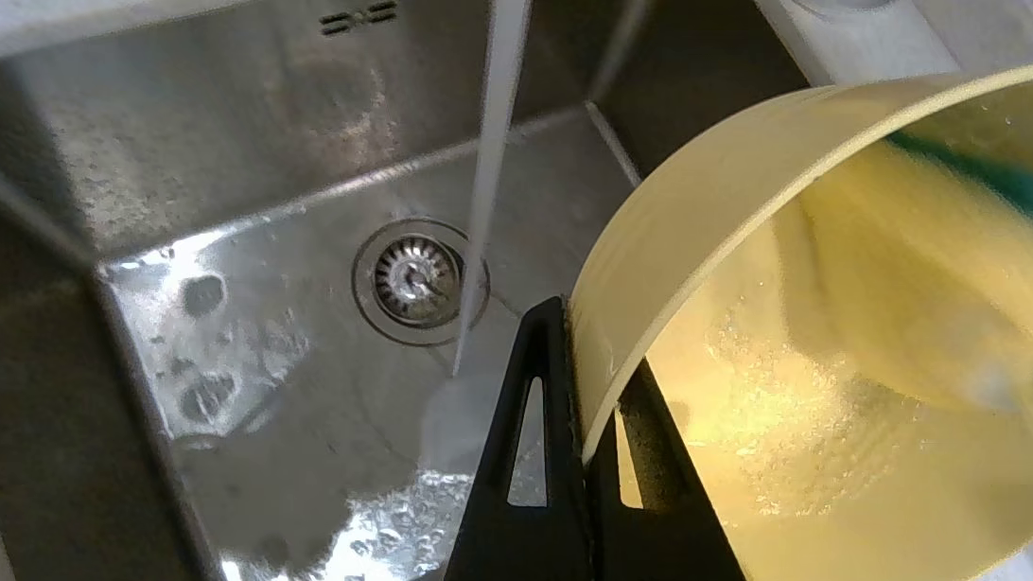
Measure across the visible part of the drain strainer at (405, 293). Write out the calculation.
True span ≈ 11.3 cm
Opposite edges: (399, 342), (416, 219)
Apparent span = √((416 − 399)² + (342 − 219)²) = 124 px
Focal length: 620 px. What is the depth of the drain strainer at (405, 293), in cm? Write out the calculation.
Distance from the camera = focal length × true span ÷ apparent span = 620 × 11.3 ÷ 124 = 56.5 cm
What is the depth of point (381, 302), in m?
0.528
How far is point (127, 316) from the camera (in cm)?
48.9
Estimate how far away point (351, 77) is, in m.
0.432
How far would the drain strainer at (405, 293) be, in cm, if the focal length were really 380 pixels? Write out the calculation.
Distance from the camera = focal length × true span ÷ apparent span = 380 × 11.3 ÷ 124 = 34.6 cm
